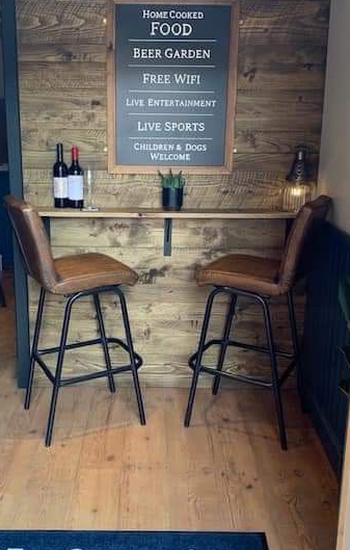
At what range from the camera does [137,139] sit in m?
2.81

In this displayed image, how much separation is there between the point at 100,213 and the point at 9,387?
1.07 m

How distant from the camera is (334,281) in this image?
2.44 metres

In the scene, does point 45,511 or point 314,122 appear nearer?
point 45,511

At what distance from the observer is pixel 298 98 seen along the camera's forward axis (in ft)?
9.12

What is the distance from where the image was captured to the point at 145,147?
282 cm

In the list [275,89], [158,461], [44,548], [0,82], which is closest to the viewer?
[44,548]

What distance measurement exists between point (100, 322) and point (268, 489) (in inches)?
43.8

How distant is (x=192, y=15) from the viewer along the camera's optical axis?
8.84 feet

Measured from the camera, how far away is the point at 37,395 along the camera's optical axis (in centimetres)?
293

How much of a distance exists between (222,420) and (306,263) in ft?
2.73

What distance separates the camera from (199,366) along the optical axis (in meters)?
2.65

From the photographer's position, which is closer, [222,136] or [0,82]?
[222,136]

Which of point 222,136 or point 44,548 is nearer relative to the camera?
point 44,548

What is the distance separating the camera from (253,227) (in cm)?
292

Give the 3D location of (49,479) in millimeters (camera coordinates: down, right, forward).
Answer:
(769, -472, 2199)

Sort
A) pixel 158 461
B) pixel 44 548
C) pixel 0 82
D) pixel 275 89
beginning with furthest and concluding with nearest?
pixel 0 82 > pixel 275 89 > pixel 158 461 > pixel 44 548

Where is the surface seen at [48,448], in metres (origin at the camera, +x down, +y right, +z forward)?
(0.72, -0.53, 2.43)

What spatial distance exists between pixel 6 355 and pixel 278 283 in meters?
1.87

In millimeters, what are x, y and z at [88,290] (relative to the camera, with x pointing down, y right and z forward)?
(66, -363, 2481)

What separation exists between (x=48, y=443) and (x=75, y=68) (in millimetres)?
1693

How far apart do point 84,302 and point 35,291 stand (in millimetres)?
253

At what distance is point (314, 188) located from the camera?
282 cm
